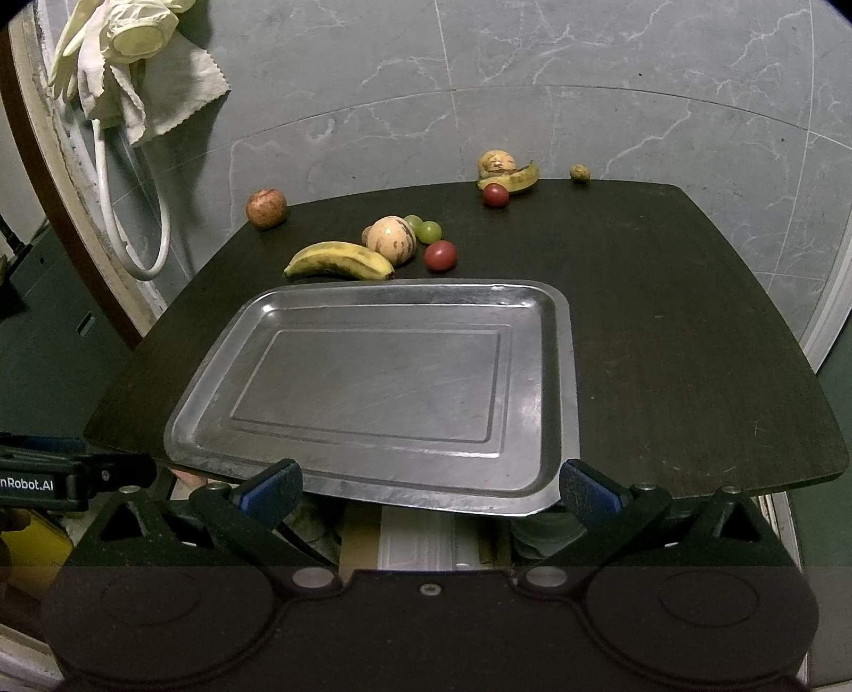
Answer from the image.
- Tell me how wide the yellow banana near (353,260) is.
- About 3.6 cm.
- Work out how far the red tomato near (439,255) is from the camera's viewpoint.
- About 39.6 cm.
